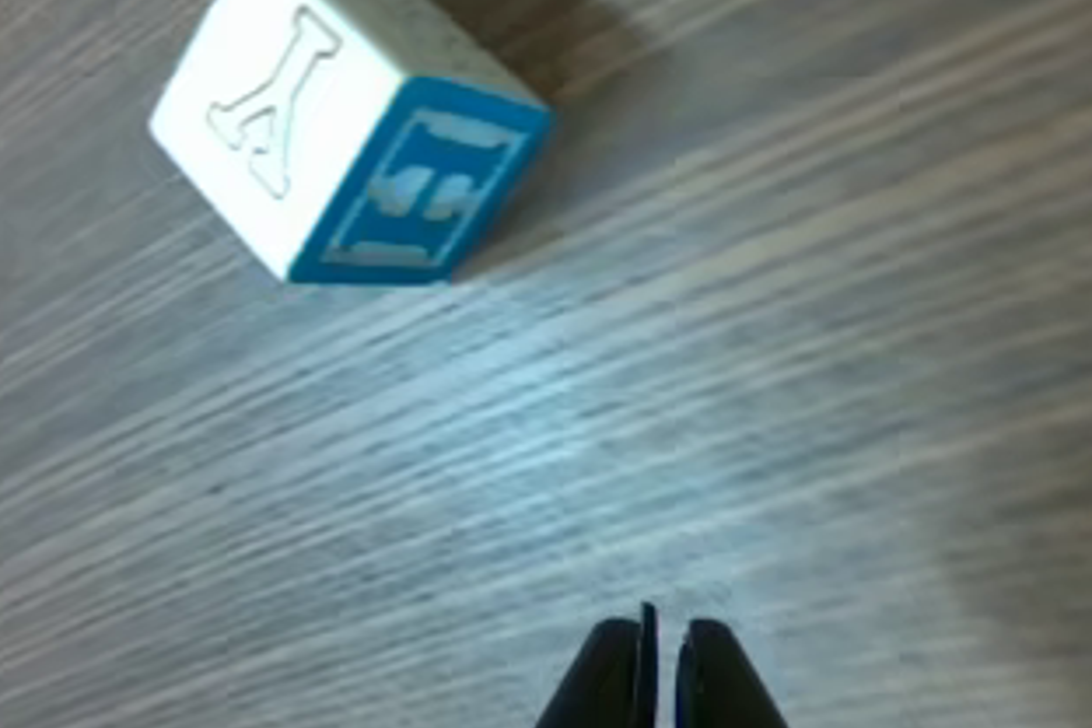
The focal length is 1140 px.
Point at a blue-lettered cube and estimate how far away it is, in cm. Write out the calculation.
Pixel: (344, 124)
Endpoints: (194, 43), (489, 219)
Size in the image = sqrt((489 - 194)**2 + (219 - 43)**2) = 344 px
Real size ~ 4.1 cm
Depth = focal length * real size / size in the image = 1140 * 4.1 / 344 = 13.6 cm
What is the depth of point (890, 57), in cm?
12.7
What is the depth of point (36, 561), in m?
0.191
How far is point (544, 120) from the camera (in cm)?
14.5
